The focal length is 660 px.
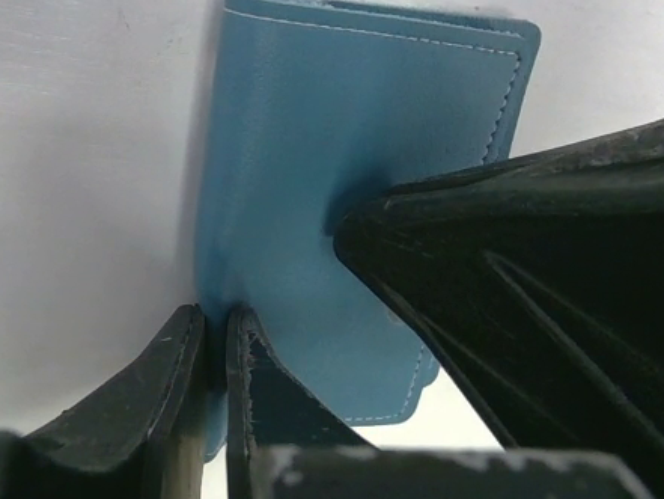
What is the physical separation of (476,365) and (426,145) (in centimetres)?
5.2

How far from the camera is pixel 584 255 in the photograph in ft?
0.340

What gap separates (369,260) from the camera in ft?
0.443

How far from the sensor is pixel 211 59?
125 mm

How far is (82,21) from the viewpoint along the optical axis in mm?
109

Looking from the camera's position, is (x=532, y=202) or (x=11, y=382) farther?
(x=11, y=382)

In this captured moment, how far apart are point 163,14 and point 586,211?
0.079 m

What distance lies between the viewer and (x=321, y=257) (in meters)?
0.152

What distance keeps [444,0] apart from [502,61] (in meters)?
0.019

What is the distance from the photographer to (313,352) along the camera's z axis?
0.165 meters

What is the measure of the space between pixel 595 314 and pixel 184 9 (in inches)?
3.43

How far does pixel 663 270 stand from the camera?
0.308 ft

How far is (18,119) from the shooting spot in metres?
0.111

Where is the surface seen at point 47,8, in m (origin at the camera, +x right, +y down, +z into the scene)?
(-0.048, -0.041, 0.105)

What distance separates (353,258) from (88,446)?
0.078 m

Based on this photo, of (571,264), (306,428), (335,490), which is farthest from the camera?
(571,264)

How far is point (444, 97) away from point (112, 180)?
0.242 feet

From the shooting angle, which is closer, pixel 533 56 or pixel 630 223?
pixel 630 223

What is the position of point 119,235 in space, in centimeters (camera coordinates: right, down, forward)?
(-4.4, -0.3, 13.2)

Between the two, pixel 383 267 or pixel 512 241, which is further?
pixel 383 267

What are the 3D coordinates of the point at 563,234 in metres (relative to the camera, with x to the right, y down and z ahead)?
(0.035, -0.002, 0.105)

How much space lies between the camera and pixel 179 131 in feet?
0.423

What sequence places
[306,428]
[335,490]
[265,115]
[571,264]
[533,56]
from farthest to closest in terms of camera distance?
1. [533,56]
2. [265,115]
3. [571,264]
4. [306,428]
5. [335,490]
